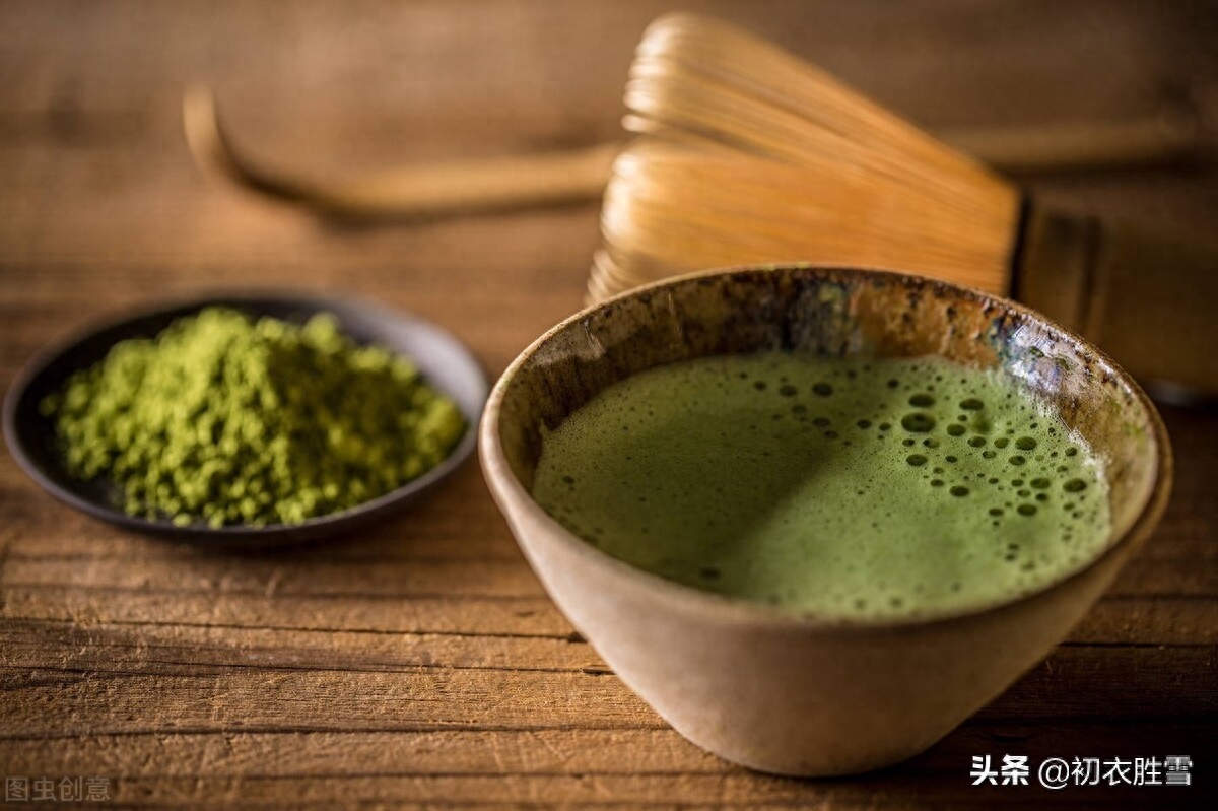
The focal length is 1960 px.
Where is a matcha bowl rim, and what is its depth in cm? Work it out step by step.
Location: (771, 613)
Opposite edges: (483, 467), (1170, 462)
Apparent span = √((1170 − 483)² + (467 − 462)²) = 687 px
Physical span ≈ 9.0 cm
Distance = focal length × physical span / apparent span = 1960 × 9.0 / 687 = 25.7 cm
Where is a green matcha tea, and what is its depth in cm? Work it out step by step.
Location: (829, 485)
Opposite edges: (542, 461), (1107, 504)
Apparent span = √((1107 − 542)² + (504 − 461)²) = 567 px
Physical span ≈ 8.3 cm
Distance = focal length × physical span / apparent span = 1960 × 8.3 / 567 = 28.7 cm
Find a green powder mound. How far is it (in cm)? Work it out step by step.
Location: (250, 421)
Opposite edges: (45, 414), (462, 421)
Apparent span = √((462 − 45)² + (421 − 414)²) = 417 px
Physical span ≈ 7.6 cm
Distance = focal length × physical span / apparent span = 1960 × 7.6 / 417 = 35.7 cm
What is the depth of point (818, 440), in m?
0.30
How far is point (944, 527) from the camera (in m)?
0.28
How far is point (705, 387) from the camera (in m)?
0.31
